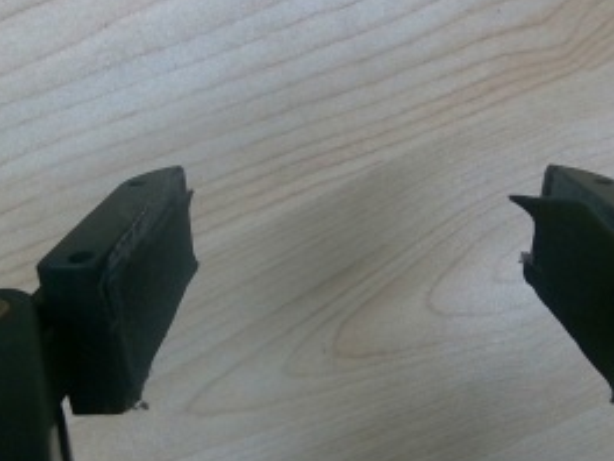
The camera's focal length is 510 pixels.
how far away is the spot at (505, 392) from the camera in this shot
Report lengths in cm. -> 14.8
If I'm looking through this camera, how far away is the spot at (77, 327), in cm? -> 7.5
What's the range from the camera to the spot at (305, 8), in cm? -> 14.8
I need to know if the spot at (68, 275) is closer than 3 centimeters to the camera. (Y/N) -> N
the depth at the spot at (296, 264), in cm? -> 15.0
